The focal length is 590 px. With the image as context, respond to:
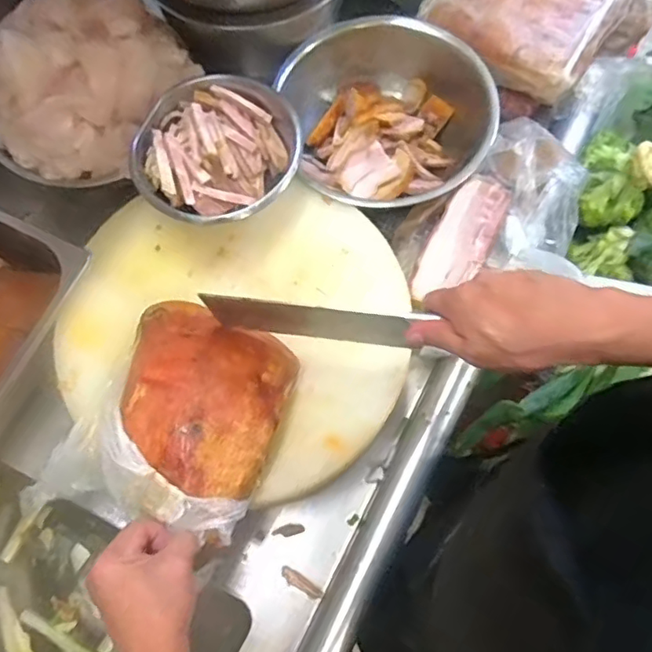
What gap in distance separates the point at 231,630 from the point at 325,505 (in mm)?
269

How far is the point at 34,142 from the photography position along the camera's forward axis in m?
0.64

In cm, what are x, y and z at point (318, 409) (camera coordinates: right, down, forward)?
(-0.8, 8.1, 57.0)

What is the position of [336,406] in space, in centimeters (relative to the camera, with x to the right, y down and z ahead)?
(1.0, 8.0, 57.4)

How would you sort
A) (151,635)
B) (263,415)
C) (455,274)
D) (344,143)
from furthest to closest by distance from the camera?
(344,143) > (455,274) > (263,415) > (151,635)

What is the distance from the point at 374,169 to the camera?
699mm

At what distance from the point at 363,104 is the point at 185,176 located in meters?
0.26

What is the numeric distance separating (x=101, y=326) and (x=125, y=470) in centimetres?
17.3

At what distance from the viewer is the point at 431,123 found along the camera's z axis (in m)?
0.74

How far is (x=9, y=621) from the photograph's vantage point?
0.74 metres

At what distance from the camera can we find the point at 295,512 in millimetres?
618

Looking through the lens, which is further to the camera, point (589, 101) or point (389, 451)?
point (589, 101)

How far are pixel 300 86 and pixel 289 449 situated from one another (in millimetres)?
466

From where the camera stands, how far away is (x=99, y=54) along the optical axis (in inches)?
24.45

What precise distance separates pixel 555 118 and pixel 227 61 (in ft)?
1.35

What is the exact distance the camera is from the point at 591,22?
697 millimetres

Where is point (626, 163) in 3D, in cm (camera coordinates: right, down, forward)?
(37.0, -20.0, 75.1)

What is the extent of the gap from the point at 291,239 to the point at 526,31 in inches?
14.14

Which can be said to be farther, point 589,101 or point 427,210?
point 589,101

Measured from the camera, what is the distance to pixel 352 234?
0.63 metres

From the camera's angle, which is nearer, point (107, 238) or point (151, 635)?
point (151, 635)

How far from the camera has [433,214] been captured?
0.67m

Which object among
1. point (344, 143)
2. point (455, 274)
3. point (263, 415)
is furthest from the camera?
point (344, 143)
